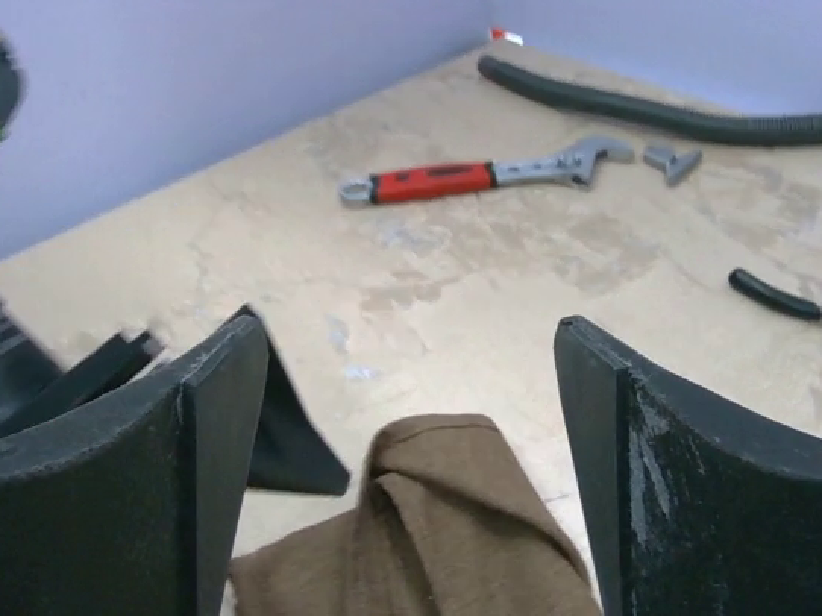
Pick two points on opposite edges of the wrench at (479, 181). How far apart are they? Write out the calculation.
Physical size ≈ 24.9 cm
Edges: (349, 203), (633, 155)
Apparent size = √((633 - 349)² + (203 - 155)²) = 288 px
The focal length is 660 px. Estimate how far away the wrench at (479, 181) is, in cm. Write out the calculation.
Depth = focal length · physical size / apparent size = 660 · 24.9 / 288 = 57.1 cm
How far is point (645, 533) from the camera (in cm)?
9.5
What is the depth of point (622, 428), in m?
0.10
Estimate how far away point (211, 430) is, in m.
0.11
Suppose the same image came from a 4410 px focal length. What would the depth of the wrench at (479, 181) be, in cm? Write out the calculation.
Depth = focal length · physical size / apparent size = 4410 · 24.9 / 288 = 381.3 cm
